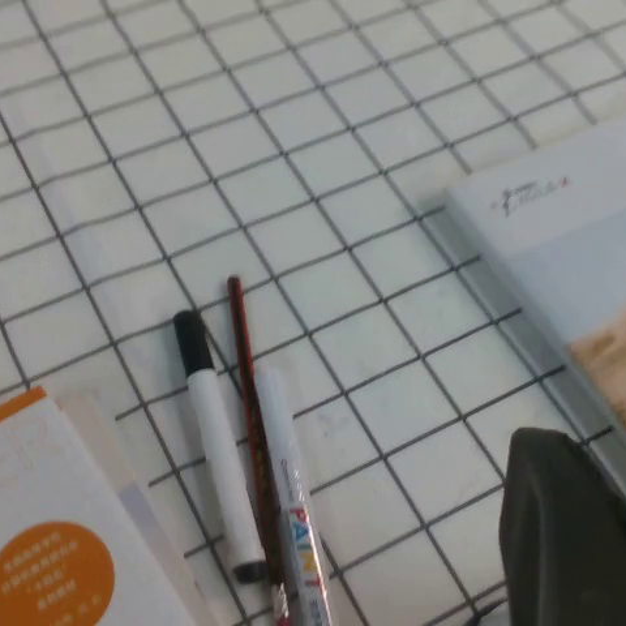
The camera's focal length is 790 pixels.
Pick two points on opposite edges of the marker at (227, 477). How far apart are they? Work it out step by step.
Actual size ≈ 14.0 cm
Endpoints: (186, 310), (253, 582)
Size in pixels = √((253 - 186)² + (582 - 310)²) = 280 px
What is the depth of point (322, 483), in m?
0.386
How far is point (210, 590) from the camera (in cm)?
36.1
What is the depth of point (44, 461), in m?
0.341
